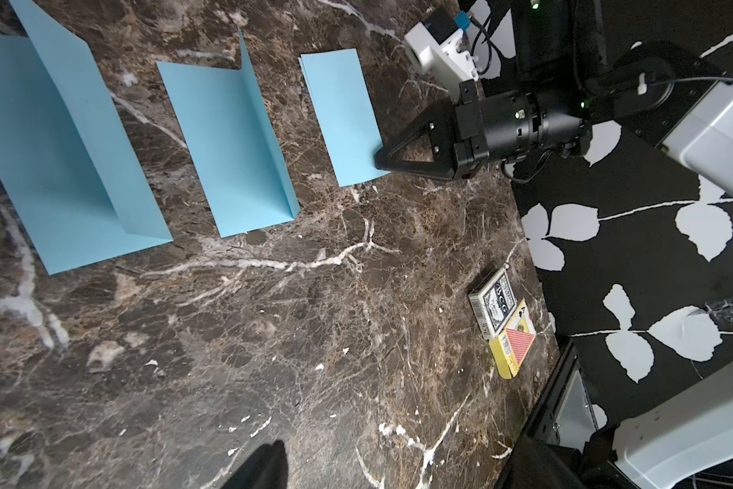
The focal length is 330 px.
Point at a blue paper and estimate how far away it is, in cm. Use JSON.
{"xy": [338, 91], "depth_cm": 32.8}
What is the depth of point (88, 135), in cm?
19.0
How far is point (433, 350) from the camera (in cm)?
38.4
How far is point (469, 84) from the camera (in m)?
0.284
